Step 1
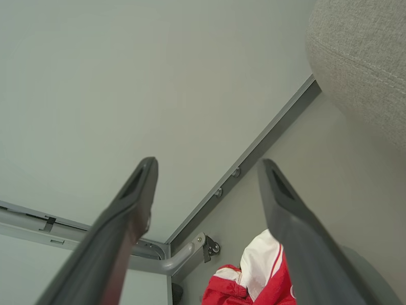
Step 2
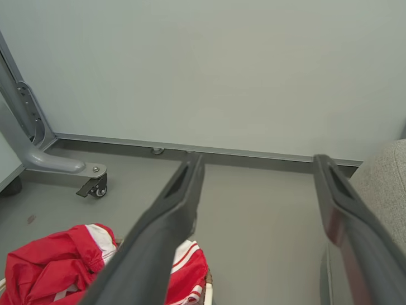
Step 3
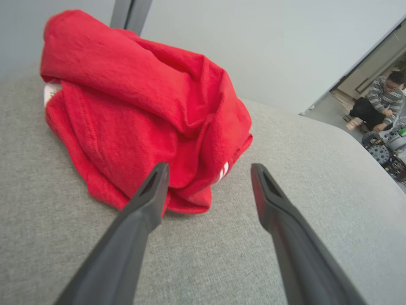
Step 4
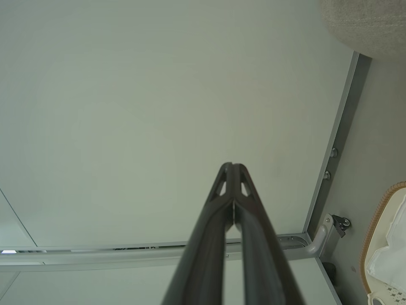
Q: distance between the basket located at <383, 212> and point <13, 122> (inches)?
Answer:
38.2
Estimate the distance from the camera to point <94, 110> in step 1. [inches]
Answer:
24.1
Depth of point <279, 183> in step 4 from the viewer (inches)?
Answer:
29.8
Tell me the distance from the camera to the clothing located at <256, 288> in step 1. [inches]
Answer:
18.1
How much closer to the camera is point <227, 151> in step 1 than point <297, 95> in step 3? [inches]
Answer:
9.7
